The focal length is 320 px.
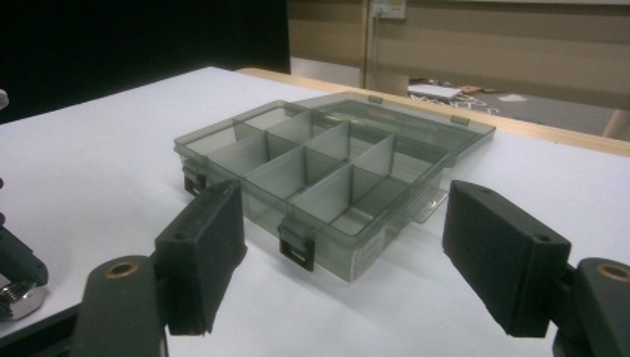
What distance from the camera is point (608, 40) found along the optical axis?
47.60 inches

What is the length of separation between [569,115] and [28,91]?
2.56 metres

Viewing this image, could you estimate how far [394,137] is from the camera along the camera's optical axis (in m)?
0.28

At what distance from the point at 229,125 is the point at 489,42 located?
152.6cm

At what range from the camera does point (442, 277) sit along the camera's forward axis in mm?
202

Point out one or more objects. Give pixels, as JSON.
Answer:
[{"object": "clear grey compartment box", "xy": [327, 168]}]

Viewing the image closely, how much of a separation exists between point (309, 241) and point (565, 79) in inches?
64.35

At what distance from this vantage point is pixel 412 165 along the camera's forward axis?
28.4 cm

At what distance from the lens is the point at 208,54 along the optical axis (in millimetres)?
1197

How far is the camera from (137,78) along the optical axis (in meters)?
0.99

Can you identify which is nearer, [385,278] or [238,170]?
[385,278]

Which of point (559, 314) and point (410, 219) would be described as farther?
point (410, 219)

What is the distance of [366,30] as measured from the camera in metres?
1.68

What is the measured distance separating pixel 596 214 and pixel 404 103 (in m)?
0.31

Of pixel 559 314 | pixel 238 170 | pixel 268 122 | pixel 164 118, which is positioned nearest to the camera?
pixel 559 314

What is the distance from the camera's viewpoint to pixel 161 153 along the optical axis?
353mm

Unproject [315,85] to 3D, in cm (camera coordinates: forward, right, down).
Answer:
(59.8, 0.3, -17.5)

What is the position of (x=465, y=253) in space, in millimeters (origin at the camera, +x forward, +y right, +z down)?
(91, 43, 21)
